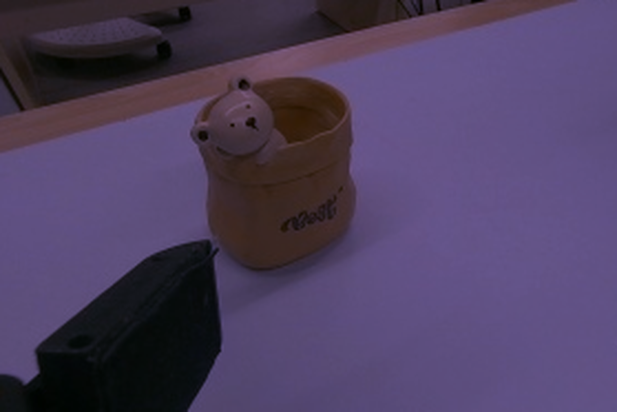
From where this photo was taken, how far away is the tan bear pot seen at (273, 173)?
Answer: Roughly 8.8 inches.
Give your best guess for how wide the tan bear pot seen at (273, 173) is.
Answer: Roughly 2.9 inches.
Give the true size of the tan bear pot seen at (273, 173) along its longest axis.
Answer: Roughly 4.0 inches.
